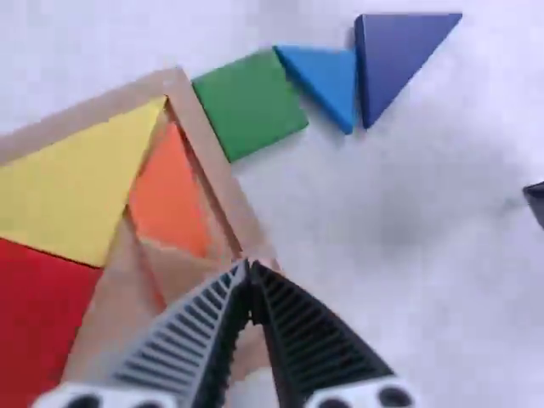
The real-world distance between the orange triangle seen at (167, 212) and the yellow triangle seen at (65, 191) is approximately 36 mm.
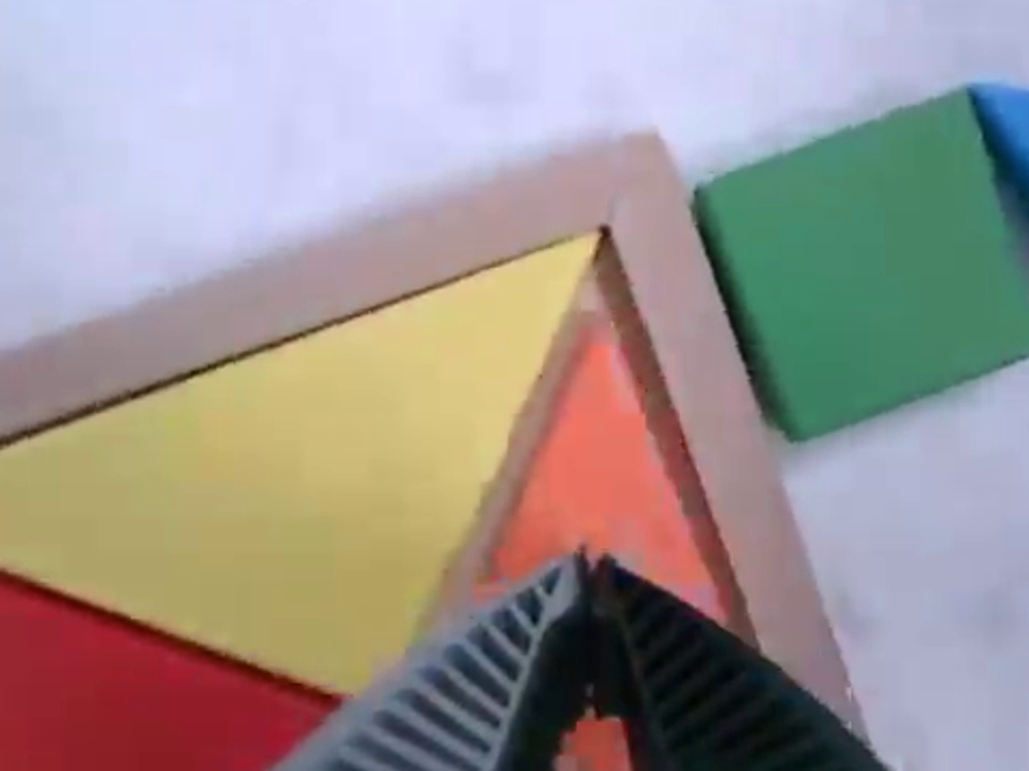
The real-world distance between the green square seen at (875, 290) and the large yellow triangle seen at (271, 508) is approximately 77 mm.
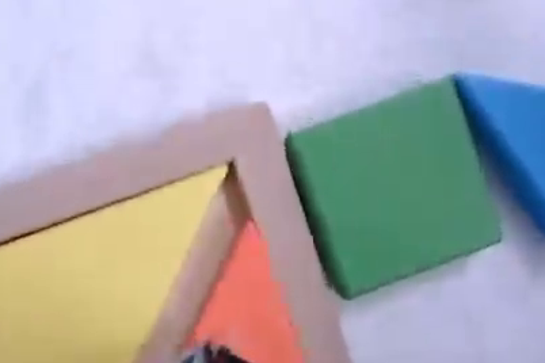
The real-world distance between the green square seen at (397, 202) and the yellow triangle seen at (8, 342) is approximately 79 mm.
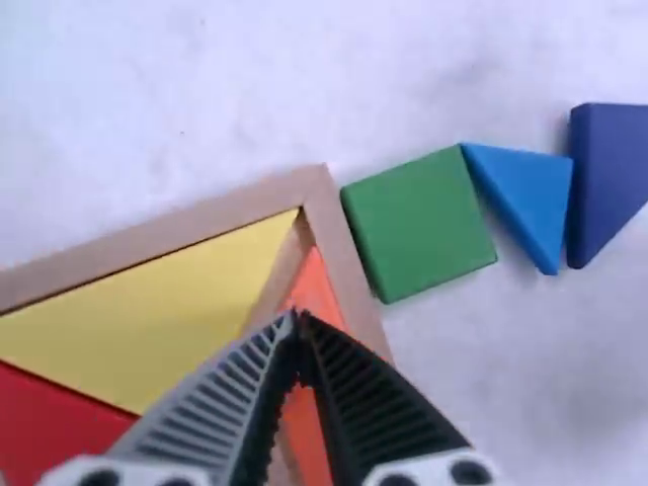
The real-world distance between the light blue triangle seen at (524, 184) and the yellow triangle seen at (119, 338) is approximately 114 mm.
